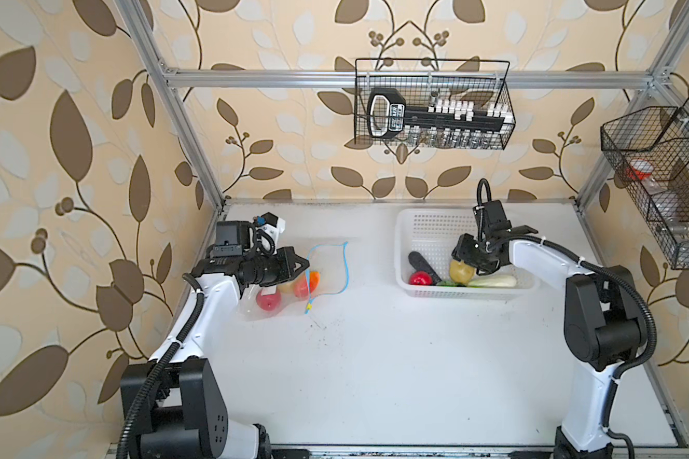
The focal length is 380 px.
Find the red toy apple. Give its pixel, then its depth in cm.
(269, 302), 94.9 cm
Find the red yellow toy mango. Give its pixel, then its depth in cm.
(307, 281), 84.7 cm
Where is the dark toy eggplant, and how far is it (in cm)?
(419, 263), 102.6 cm
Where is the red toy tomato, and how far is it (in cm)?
(421, 278), 97.0 cm
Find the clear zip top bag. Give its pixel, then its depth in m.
(327, 273), 1.070 m
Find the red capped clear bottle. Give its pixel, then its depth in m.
(640, 169), 0.821 m
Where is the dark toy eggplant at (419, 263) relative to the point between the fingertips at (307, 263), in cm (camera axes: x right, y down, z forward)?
26.9, 1.0, 17.1
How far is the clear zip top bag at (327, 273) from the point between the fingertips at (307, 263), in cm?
21.8
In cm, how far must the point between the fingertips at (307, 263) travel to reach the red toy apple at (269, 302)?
17.8
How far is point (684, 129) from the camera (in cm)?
81.5
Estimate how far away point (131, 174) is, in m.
0.847
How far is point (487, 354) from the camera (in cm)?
91.3
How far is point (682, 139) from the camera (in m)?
0.813
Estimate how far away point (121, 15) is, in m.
0.811
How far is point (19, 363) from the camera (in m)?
0.585
